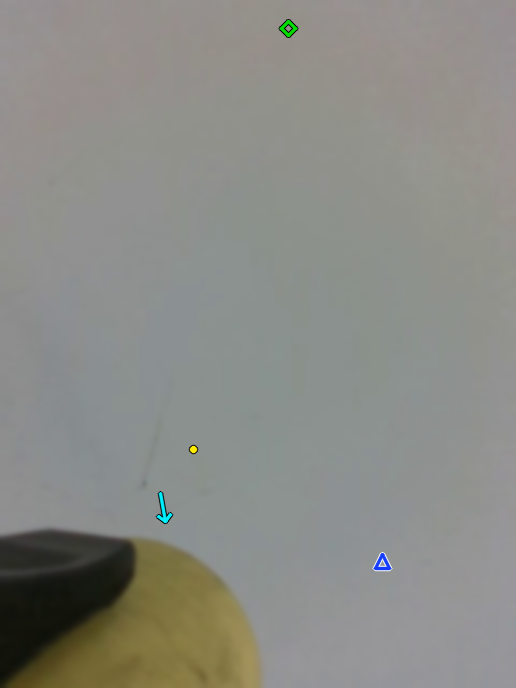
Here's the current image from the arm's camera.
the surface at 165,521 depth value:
20.6 inches.
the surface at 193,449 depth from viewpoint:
20.3 inches.
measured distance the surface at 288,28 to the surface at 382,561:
16.0 inches.
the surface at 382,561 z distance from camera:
20.5 inches.
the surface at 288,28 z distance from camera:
18.2 inches.
